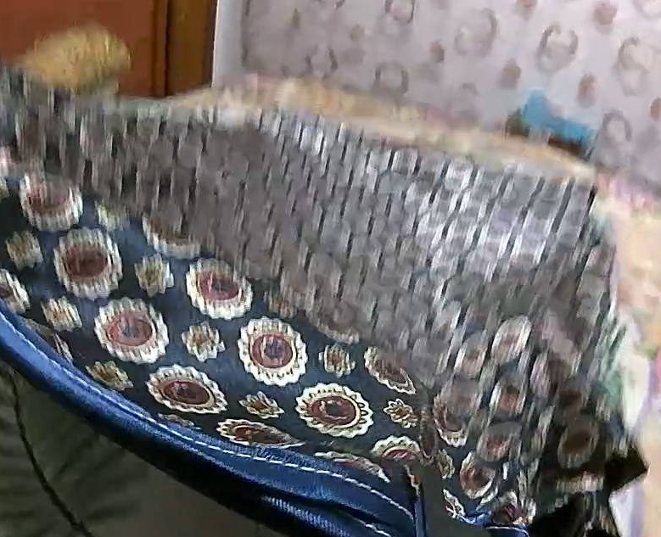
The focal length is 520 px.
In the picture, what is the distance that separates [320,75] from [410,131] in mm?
1059

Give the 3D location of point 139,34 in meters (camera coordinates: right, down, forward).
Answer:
(-0.504, -0.611, 1.207)

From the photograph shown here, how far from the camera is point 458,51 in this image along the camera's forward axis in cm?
191.6

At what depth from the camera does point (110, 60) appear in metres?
0.43

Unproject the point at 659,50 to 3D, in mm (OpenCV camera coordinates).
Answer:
(1185, -881, 1591)

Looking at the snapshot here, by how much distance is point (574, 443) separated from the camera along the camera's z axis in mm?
159

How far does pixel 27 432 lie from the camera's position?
0.488ft

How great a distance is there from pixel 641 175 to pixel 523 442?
207.5cm

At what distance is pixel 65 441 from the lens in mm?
148

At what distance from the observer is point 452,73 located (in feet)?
6.46

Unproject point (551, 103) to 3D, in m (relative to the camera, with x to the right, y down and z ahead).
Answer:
(0.833, -0.672, 1.875)

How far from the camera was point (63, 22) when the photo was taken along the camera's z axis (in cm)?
95.5

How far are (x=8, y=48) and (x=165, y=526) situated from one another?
1.07m

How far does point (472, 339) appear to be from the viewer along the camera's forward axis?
0.20 m

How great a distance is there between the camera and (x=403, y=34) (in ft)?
6.44

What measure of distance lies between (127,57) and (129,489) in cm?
42.8
